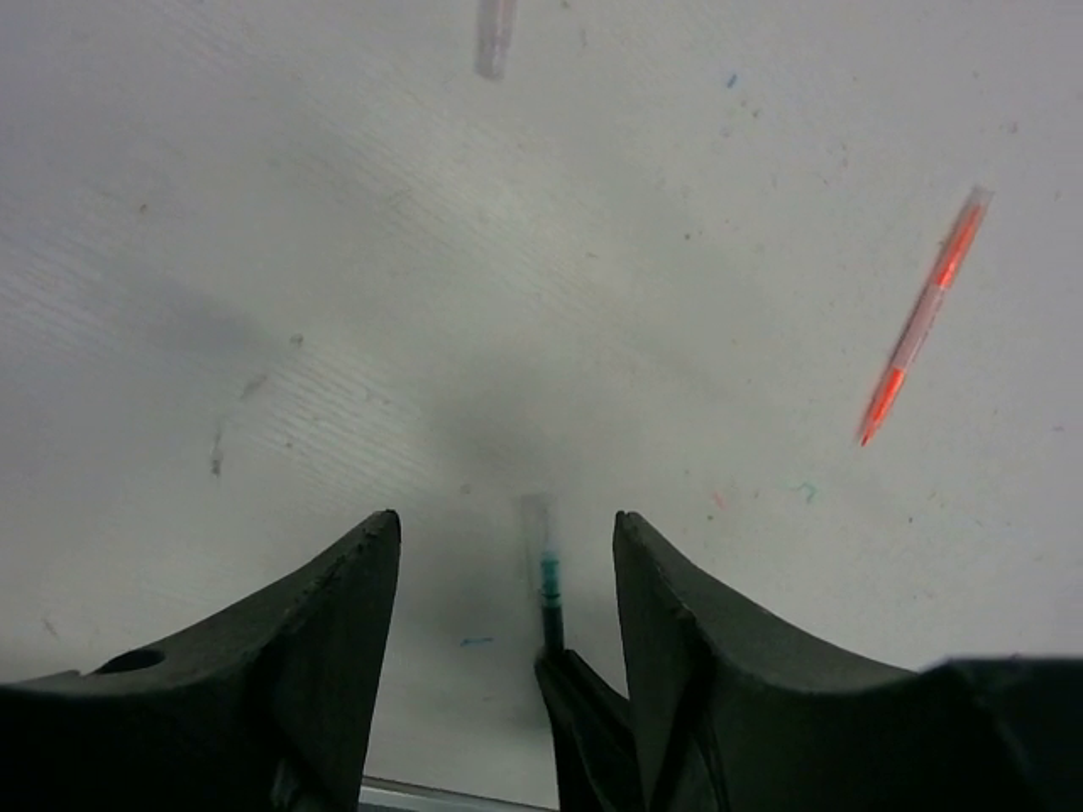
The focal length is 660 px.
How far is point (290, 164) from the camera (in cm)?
21.6
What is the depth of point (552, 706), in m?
0.288
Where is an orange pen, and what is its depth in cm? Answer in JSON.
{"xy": [956, 246], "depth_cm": 34.8}
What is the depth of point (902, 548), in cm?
41.7
